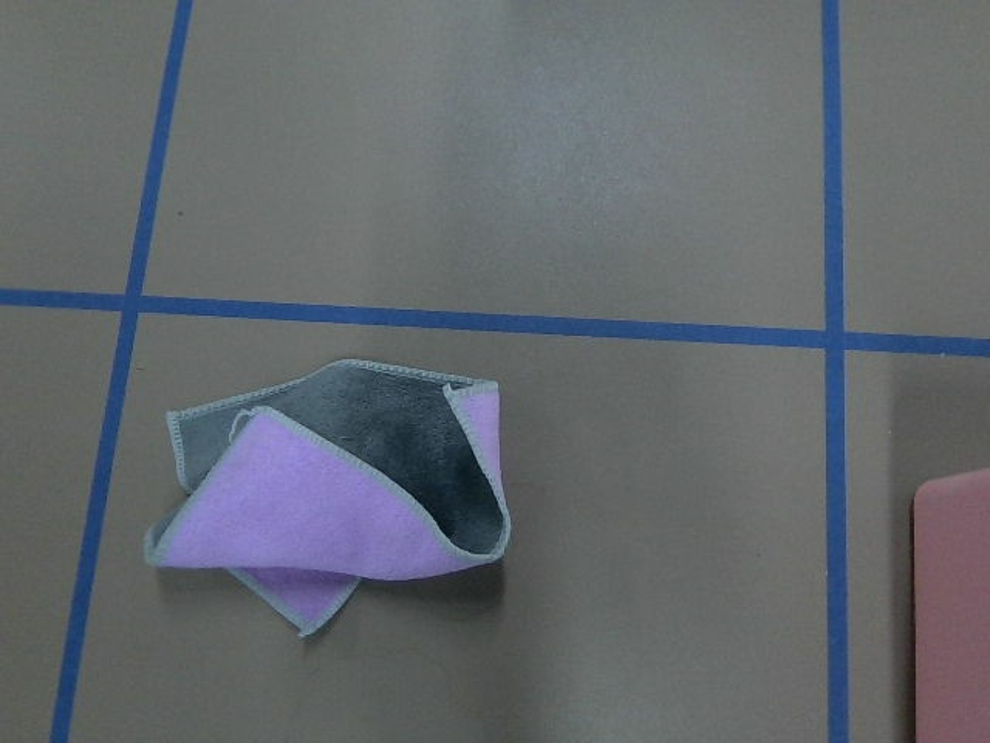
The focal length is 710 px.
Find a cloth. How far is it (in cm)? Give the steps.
Position in the image: (356, 471)
Edge pixels: (145, 551), (498, 445)
Size in pixels = sqrt((498 - 145)**2 + (551 - 445)**2) = 369 px
Real size ~ 18.5 cm
Distance = focal length * real size / size in pixels = 710 * 18.5 / 369 = 35.6 cm
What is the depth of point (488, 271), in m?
0.41
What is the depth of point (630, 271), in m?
0.41
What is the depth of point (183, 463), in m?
0.40
